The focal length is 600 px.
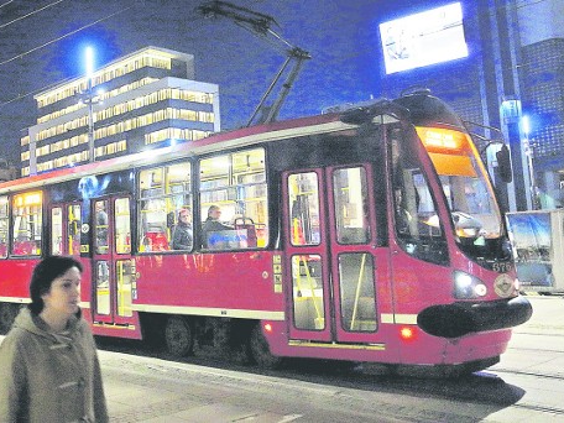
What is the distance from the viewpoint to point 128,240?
986 centimetres

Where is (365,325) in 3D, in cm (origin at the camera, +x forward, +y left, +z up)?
(707, -98, -134)

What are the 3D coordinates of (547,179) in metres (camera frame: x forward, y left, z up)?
(44.02, -19.39, 2.31)

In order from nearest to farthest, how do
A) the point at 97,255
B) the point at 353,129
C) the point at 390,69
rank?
the point at 353,129 < the point at 97,255 < the point at 390,69

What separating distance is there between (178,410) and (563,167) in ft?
142

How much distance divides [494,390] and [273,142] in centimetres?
400

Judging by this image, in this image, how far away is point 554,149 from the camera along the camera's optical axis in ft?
143

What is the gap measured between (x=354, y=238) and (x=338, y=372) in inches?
79.3

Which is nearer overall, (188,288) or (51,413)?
(51,413)

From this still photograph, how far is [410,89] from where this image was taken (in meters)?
8.31

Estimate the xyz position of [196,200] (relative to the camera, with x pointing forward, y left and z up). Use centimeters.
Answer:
(882, 126, 15)

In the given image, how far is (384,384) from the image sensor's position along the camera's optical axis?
24.0 feet

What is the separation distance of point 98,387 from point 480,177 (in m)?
5.98

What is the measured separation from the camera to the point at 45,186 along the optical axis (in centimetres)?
1173

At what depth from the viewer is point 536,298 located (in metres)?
15.3

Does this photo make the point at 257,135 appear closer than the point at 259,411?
No

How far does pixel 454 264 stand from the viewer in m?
6.65

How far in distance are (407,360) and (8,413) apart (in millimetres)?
5050

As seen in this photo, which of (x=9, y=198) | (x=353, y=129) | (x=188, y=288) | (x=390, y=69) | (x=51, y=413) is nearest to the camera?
(x=51, y=413)

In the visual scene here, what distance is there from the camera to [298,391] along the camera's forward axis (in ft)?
22.7

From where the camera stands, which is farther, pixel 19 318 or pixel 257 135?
pixel 257 135

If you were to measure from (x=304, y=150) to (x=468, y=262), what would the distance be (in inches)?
96.2

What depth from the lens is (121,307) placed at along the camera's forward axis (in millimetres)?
9997
